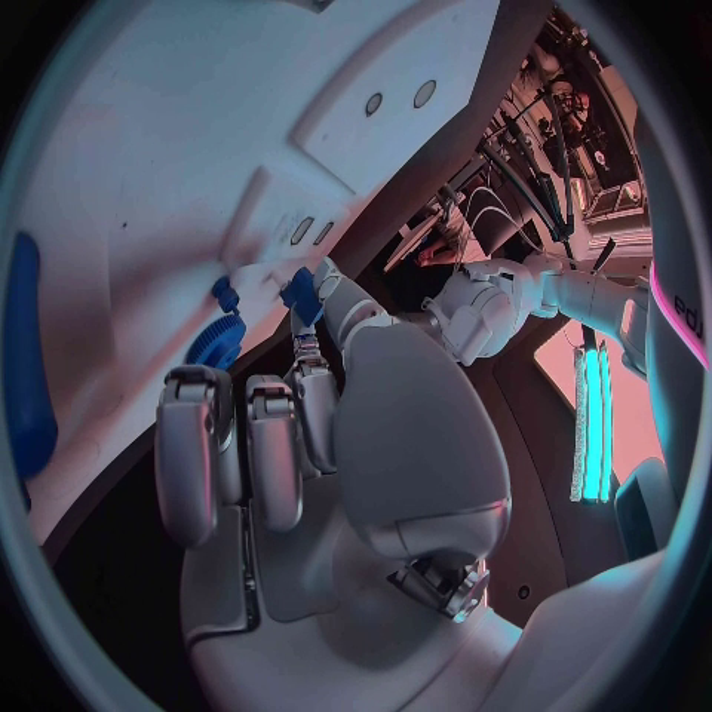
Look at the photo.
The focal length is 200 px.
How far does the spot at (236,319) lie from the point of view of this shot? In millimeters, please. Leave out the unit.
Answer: 156
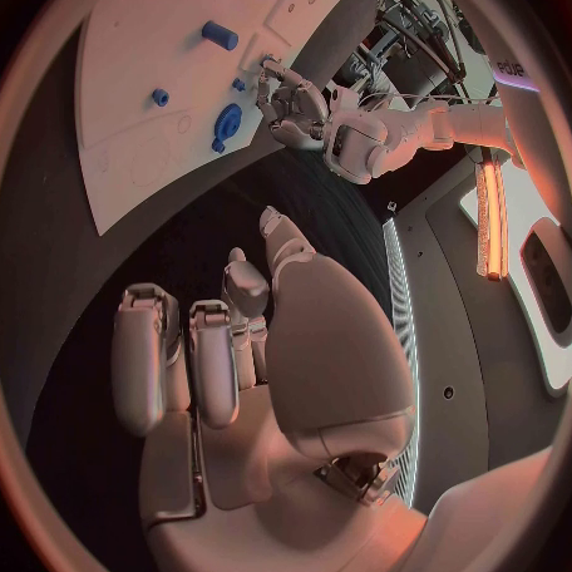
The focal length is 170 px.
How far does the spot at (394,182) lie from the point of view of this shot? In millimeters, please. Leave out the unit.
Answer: 2405
